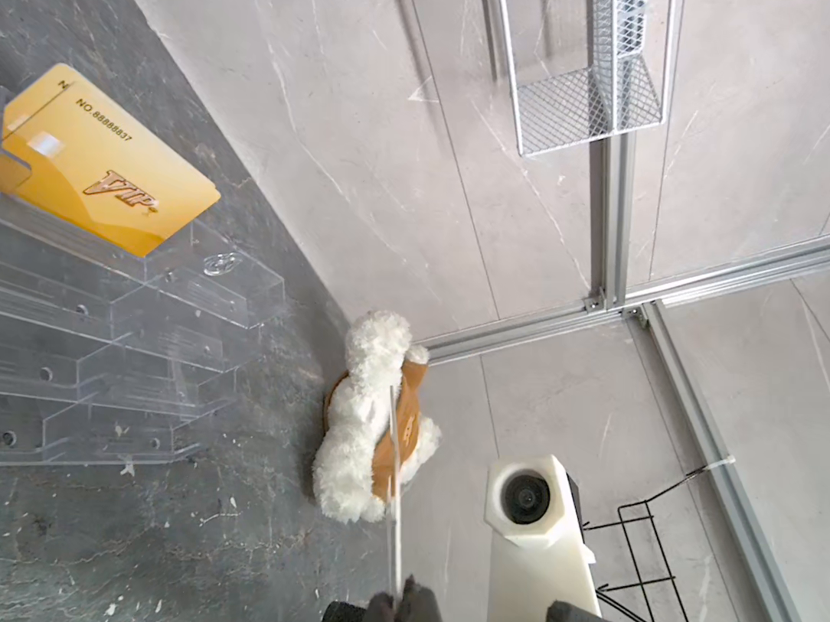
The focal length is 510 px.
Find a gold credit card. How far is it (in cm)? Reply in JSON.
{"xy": [106, 178], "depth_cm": 22.2}
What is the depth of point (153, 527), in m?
0.33
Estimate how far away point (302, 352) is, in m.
0.62
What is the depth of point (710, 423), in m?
0.74
